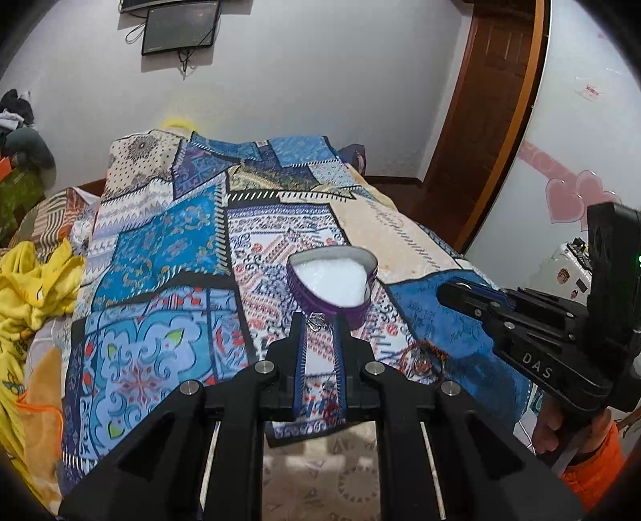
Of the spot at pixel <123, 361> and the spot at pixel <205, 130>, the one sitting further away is the spot at pixel <205, 130>.
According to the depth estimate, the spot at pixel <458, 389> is 6.3 centimeters from the camera.
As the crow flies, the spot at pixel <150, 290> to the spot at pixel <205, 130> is 135.3 centimeters.
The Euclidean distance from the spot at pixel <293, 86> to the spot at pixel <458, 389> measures 160.9 centimeters.
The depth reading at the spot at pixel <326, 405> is 16.2 centimeters.
